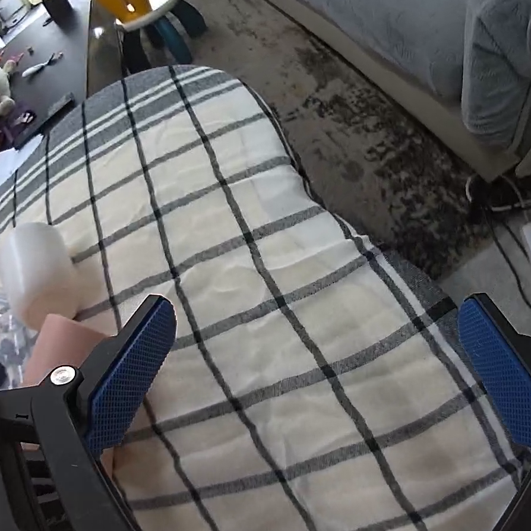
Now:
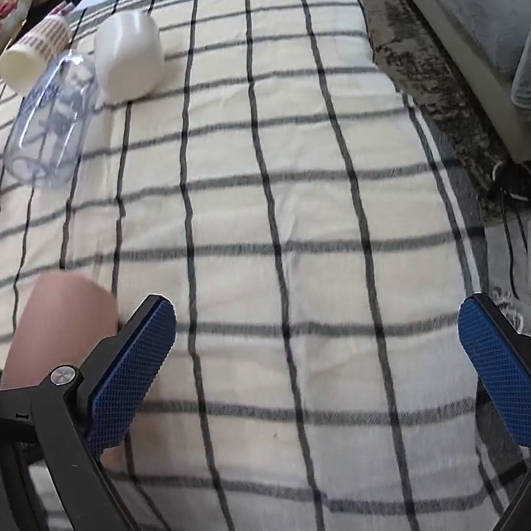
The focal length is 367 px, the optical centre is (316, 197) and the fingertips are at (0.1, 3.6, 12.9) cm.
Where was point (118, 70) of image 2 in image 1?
[33, 309]
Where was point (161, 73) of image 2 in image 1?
[78, 287]
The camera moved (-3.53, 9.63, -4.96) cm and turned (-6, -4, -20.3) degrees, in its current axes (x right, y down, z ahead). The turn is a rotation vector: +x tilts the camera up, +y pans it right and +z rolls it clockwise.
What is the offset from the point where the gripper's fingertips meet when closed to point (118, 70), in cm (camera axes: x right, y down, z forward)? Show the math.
In image 1: (33, 309)
Lens distortion: too large to triangulate
Depth ≈ 27.2 cm
Right of the camera ≈ -17.2 cm
Down from the camera ≈ -11.0 cm
From the fingertips = (right, down, depth) - fingertips = (-17.2, -11.0, 27.2) - (0.1, 3.6, 12.9) = (-17.3, -14.6, 14.3) cm
Between the fingers? no
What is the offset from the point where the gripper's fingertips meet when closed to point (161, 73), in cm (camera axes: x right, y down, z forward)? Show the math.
In image 1: (78, 287)
Lens distortion: too large to triangulate
Depth ≈ 30.1 cm
Right of the camera ≈ -14.2 cm
Down from the camera ≈ -11.3 cm
From the fingertips = (right, down, depth) - fingertips = (-14.2, -11.3, 30.1) - (0.1, 3.6, 12.9) = (-14.3, -14.9, 17.2) cm
Between the fingers? no
